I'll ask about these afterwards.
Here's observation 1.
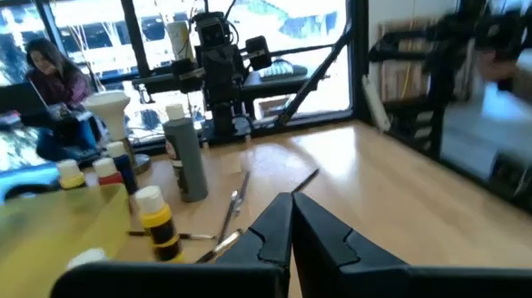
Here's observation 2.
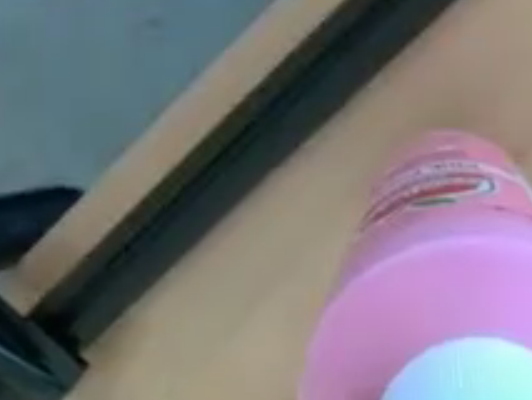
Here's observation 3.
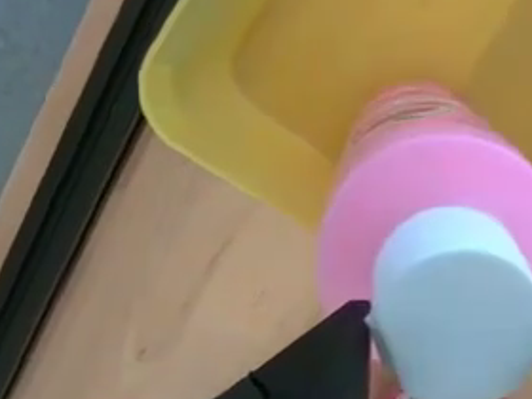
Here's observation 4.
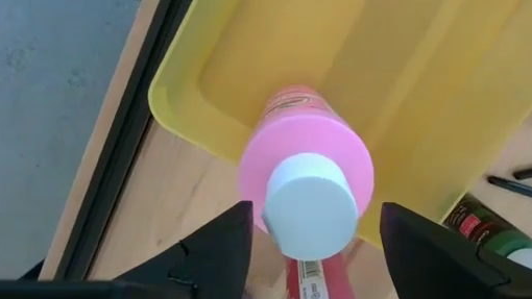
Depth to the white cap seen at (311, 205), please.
9 centimetres
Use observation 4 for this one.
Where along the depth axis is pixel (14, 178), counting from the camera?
119 centimetres
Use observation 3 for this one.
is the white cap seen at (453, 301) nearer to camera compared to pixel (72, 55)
yes
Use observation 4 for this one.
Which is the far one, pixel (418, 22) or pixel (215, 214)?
pixel (215, 214)
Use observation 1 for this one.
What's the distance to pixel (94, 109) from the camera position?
58 centimetres
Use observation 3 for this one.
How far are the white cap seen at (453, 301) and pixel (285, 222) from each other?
18 centimetres
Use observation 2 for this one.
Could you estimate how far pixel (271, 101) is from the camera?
26 centimetres
